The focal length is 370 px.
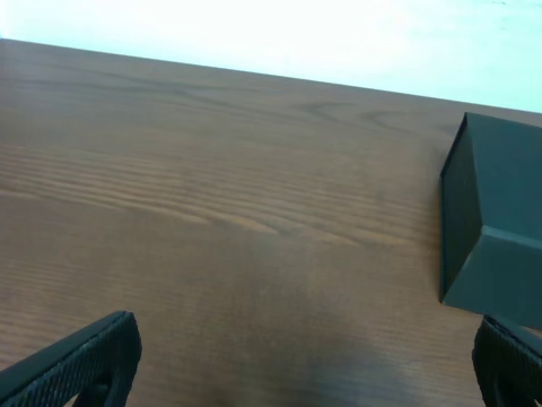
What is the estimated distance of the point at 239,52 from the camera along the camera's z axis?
23.11 inches

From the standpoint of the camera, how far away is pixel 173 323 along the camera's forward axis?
0.850 feet

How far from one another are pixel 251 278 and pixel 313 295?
1.98 inches

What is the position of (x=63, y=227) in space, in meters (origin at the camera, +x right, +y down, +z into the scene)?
(-0.173, 0.020, 0.323)

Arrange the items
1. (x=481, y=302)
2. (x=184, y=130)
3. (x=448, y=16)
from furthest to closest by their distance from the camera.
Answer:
(x=448, y=16) > (x=184, y=130) > (x=481, y=302)

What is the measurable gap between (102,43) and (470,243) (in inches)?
24.72

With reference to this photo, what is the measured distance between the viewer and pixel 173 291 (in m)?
0.28

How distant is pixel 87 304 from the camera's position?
0.27 meters

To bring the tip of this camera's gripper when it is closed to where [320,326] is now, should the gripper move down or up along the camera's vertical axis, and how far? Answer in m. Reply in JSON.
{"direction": "down", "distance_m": 0.054}

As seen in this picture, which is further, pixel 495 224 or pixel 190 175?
pixel 190 175

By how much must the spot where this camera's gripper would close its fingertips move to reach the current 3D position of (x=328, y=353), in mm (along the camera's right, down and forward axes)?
(31, 67, 150)

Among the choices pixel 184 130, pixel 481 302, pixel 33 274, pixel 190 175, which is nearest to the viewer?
pixel 481 302

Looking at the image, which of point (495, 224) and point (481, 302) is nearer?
point (495, 224)

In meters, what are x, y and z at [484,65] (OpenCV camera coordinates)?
(0.328, -0.212, 0.530)

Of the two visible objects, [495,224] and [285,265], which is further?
[285,265]

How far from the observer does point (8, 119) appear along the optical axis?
0.45m

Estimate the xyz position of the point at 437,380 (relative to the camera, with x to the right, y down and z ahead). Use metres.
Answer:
(0.110, 0.117, 0.231)

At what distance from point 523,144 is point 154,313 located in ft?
1.10

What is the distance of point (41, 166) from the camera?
38.5 cm

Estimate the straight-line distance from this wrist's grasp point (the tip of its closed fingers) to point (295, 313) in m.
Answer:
0.18

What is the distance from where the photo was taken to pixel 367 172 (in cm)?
40.4

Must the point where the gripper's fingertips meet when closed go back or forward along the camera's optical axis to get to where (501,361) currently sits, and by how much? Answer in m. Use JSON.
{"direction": "back", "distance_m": 0.017}

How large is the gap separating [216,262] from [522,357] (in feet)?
0.82

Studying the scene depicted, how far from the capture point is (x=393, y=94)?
0.57 meters

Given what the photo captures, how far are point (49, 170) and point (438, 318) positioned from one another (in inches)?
15.10

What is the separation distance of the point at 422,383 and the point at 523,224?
0.12m

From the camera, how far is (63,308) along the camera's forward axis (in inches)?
10.46
